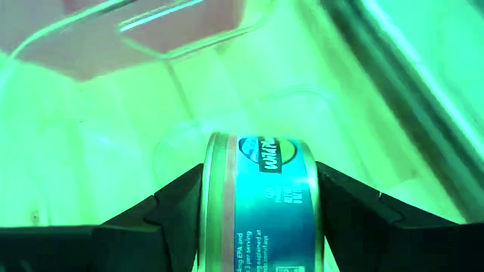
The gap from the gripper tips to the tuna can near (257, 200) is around 26mm.
